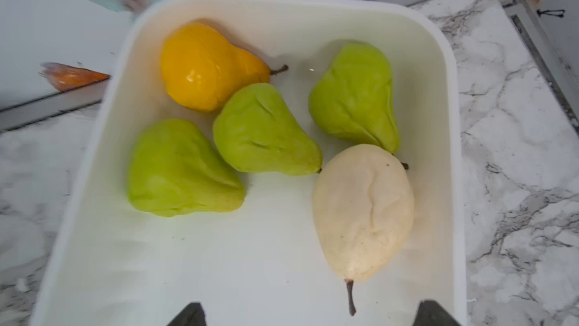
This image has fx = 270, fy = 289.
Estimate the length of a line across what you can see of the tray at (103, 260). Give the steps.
Real span ~ 25.2 cm
Edge pixels: (69, 200), (462, 200)
Span in the image = 462 - 69 = 393 px
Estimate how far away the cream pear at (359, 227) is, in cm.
18.1
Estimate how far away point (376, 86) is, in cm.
19.9
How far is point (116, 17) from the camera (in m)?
0.248
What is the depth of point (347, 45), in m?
0.214
